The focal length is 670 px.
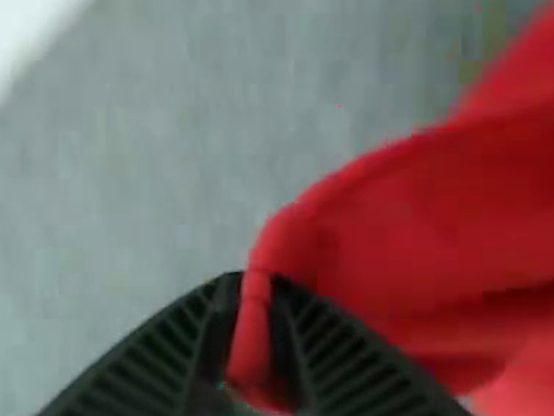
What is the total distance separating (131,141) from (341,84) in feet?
0.36

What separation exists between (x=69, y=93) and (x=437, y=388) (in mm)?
295

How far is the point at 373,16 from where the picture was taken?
0.29m

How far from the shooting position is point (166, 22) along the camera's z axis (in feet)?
1.07

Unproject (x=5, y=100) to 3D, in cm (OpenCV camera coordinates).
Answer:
(-14.8, -5.8, 36.3)

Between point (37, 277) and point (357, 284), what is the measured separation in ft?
0.82

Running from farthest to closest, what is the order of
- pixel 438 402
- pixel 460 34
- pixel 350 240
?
pixel 460 34
pixel 350 240
pixel 438 402

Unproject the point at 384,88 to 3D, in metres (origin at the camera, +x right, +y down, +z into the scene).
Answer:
(0.047, -0.052, 0.291)

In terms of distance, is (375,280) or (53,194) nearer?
(375,280)

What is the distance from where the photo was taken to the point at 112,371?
104 millimetres

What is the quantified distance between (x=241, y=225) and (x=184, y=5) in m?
0.11

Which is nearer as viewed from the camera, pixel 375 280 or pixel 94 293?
pixel 375 280

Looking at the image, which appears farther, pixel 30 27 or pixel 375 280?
pixel 30 27

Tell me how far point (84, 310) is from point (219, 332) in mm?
241

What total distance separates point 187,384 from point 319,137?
0.692 feet

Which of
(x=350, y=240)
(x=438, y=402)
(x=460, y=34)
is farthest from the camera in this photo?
(x=460, y=34)

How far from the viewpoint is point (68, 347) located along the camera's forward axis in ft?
1.14

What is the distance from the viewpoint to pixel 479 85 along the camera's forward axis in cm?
27.4

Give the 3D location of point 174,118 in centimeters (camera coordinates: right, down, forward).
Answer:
(-5.0, -4.4, 32.5)

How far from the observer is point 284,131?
0.31m

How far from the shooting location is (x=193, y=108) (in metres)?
0.32

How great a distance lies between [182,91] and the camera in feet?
1.06

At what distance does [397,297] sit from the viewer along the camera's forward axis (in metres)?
0.15
